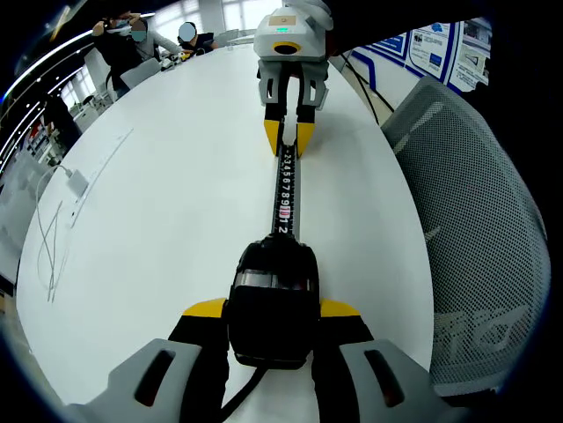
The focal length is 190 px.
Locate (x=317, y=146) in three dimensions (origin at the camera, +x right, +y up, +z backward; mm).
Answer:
(59, 100, -260)

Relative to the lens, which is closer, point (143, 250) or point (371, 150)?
point (143, 250)

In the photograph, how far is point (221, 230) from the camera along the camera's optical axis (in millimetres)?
191

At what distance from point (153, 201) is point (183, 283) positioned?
127 millimetres

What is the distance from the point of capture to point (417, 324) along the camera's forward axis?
13.1 centimetres

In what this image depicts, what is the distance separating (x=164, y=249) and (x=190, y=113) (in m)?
0.32

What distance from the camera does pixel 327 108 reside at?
1.073 ft

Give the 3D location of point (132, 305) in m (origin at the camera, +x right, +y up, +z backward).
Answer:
(-0.162, -0.101, -0.142)

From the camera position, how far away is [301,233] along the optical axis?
0.19m

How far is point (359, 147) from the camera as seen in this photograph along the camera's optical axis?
0.26 m

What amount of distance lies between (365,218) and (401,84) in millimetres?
2330

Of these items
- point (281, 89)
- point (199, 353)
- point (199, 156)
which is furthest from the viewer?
point (199, 156)

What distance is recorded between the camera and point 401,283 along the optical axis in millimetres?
157

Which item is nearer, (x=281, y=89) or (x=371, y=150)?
(x=281, y=89)

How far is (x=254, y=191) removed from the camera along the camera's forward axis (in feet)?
0.71

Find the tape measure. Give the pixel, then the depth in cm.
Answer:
(274, 300), 7.6 cm

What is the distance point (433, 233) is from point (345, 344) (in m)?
0.24

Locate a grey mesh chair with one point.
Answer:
(475, 248)

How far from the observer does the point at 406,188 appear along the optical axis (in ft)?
0.72
